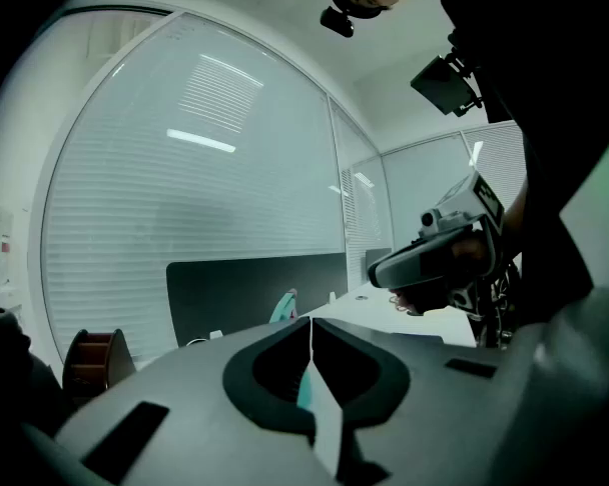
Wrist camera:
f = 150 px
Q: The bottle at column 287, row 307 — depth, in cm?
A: about 22.3 centimetres
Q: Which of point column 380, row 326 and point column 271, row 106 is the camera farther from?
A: point column 271, row 106
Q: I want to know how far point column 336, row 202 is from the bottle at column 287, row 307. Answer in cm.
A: about 80.2 centimetres
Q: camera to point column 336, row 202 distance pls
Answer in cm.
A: about 90.8 centimetres
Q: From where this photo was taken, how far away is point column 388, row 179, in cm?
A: about 166.9 centimetres
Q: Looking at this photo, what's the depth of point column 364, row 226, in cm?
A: about 110.9 centimetres
